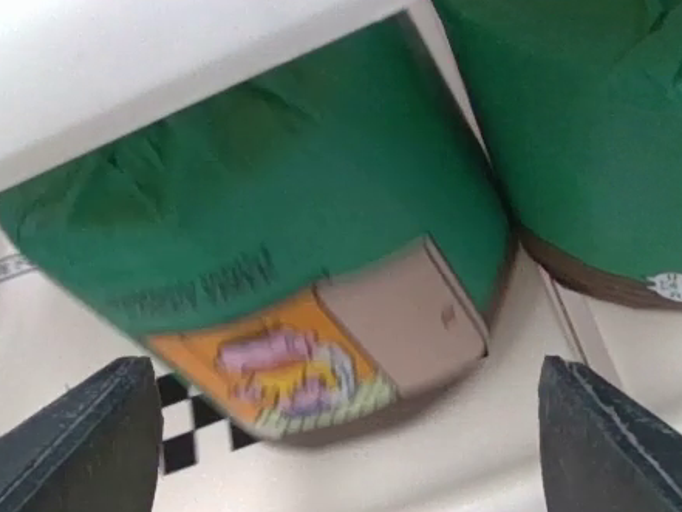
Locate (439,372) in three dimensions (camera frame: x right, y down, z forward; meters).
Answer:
(0.028, 0.032, 0.278)

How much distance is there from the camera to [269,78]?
21.8 cm

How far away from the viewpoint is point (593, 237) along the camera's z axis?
0.251 metres

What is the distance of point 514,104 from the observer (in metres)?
0.226

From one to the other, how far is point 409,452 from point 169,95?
7.21 inches

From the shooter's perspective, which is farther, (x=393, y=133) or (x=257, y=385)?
(x=257, y=385)

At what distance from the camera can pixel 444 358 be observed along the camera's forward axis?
10.82 inches

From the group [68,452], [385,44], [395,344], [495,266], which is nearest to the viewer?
[68,452]

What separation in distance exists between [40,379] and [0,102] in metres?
0.245

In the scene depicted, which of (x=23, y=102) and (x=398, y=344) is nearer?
(x=23, y=102)

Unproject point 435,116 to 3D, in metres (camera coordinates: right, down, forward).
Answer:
(0.024, -0.035, 0.251)

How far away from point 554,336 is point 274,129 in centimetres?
11.6

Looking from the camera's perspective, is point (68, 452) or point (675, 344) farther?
point (675, 344)

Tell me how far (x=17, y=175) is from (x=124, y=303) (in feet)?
0.380

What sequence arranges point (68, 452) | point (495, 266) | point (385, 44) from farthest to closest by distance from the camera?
point (495, 266)
point (385, 44)
point (68, 452)

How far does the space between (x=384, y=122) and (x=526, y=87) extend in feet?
0.114

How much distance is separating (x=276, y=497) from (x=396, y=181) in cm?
10.9

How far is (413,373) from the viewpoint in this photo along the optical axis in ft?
0.896

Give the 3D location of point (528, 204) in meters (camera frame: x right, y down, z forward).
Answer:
(0.049, -0.013, 0.262)

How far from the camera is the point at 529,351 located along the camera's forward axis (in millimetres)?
289

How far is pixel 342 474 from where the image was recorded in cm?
29.0

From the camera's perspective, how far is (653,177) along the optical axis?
0.711ft

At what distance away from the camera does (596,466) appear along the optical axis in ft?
0.360
